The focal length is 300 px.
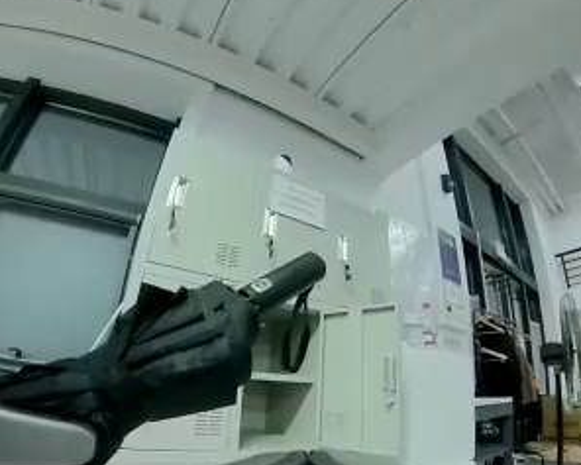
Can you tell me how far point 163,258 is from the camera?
744 millimetres

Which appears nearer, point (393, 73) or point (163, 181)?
point (163, 181)

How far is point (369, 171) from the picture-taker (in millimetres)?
2208

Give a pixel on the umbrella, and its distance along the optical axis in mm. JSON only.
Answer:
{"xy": [158, 354], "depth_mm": 182}

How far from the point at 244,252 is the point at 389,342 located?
0.489m

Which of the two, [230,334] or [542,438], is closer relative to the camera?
[230,334]

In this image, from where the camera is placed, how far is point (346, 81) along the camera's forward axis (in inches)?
75.40

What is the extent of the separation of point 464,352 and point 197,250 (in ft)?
7.156

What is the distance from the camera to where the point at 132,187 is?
168.6 cm

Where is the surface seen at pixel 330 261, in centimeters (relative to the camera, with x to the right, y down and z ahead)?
(13.9, 9.9, 101.9)

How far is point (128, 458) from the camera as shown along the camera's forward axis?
48.5 centimetres

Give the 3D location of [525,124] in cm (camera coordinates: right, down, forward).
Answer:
(371.3, -198.4, 410.5)

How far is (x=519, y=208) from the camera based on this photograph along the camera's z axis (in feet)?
17.324

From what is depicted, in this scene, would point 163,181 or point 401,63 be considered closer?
point 163,181

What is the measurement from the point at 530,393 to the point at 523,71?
2313 millimetres

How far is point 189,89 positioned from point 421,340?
1782 millimetres

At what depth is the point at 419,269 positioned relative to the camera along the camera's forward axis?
1.427 meters

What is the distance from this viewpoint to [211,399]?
0.192 meters
